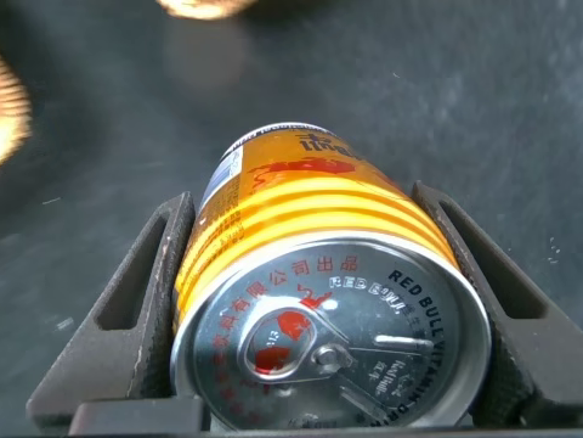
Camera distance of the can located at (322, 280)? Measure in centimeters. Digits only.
7.2
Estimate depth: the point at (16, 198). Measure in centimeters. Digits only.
17.6
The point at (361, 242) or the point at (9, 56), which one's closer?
point at (361, 242)
